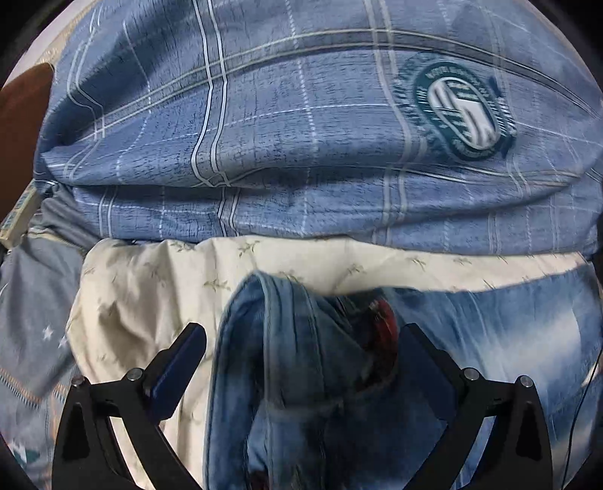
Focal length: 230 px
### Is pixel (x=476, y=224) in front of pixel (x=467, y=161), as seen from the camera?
No.

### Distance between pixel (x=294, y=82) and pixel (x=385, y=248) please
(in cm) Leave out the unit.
18.6

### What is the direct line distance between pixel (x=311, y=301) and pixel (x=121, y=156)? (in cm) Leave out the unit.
21.3

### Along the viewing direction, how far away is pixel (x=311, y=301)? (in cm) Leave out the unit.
17.5

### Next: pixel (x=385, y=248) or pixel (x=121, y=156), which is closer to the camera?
pixel (x=121, y=156)

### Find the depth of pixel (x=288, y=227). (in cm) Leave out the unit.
21.7

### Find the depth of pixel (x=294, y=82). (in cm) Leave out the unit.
15.9

